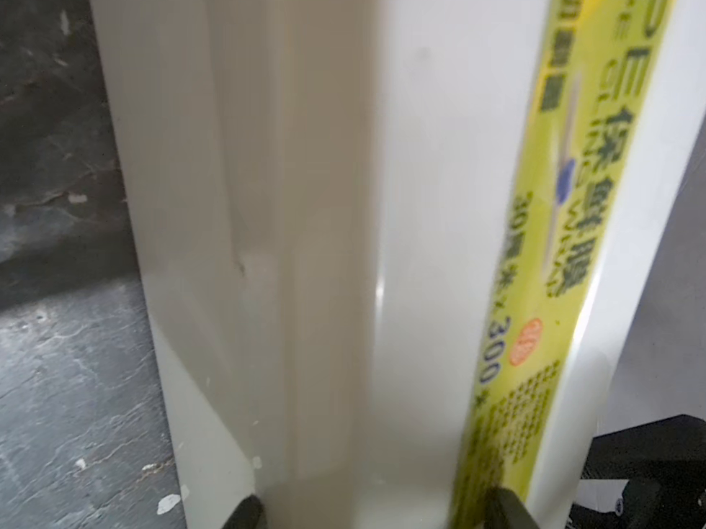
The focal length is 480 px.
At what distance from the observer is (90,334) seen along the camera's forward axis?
0.12 m

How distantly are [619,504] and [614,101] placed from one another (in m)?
0.16

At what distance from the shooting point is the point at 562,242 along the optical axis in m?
0.07

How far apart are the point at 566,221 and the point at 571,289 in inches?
0.55

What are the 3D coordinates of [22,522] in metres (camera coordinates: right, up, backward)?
(-0.080, -0.059, -0.123)

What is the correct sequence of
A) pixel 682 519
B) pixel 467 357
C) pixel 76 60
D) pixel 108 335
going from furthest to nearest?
pixel 682 519
pixel 108 335
pixel 76 60
pixel 467 357

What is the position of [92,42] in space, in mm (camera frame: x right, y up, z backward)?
(-50, 40, -94)

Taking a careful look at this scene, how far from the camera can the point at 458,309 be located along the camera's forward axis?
0.209ft

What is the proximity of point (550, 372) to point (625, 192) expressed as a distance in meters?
0.03

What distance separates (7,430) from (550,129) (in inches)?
4.90

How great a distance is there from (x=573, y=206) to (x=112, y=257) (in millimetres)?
97

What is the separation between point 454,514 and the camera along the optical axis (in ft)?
0.28

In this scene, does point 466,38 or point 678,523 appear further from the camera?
point 678,523

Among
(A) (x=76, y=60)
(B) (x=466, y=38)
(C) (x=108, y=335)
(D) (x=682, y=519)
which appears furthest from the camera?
(D) (x=682, y=519)

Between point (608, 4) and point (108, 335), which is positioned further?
point (108, 335)

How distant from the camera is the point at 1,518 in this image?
119 mm

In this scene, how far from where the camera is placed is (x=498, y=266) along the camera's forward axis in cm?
6.5

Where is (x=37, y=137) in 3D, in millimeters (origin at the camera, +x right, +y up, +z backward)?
(-60, 23, -94)

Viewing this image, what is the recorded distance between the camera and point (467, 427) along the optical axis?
0.249ft

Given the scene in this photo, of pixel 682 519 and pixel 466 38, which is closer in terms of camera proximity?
pixel 466 38

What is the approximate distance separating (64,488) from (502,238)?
12.6 centimetres

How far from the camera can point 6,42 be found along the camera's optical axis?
86 millimetres

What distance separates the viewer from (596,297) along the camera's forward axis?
8.6 centimetres
